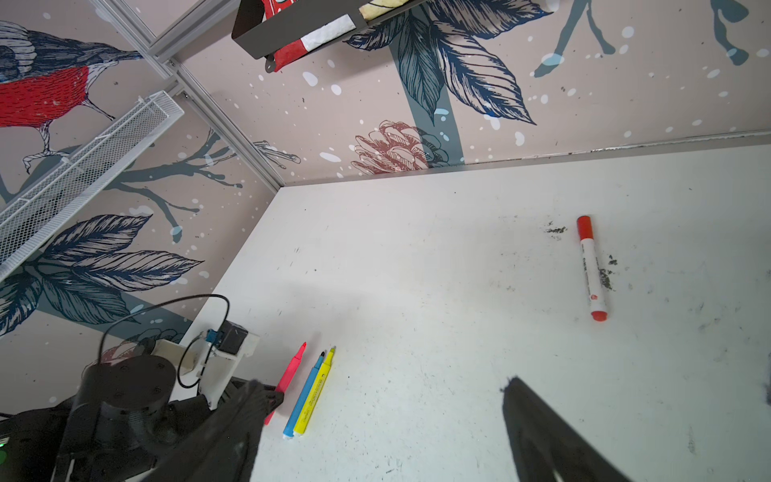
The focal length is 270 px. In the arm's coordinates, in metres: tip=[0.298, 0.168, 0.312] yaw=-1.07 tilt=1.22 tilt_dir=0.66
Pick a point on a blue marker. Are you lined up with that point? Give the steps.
Blue marker: at (314, 370)
Spot straight below the gripper: (486, 460)
Error right in the image ~ -0.246 m
Error up in the image ~ 0.117 m
Image right, in the arm's axes = (cos(yaw), sin(yaw)) = (cos(-1.07), sin(-1.07)) = (0.480, -0.877)
Image up, in the arm's axes = (-sin(yaw), cos(yaw)) = (0.877, 0.480)
Move = error right * image right + error up * image up = -0.246 * (0.480, -0.877) + 0.117 * (0.877, 0.480) = (-0.015, 0.272) m
New position = tip + move = (0.298, 0.168) + (-0.015, 0.272) = (0.283, 0.440) m
Length of the move = sqrt((-0.015)**2 + 0.272**2) = 0.272 m
Lined up (within 0.02 m)? 0.272 >= 0.02, so no
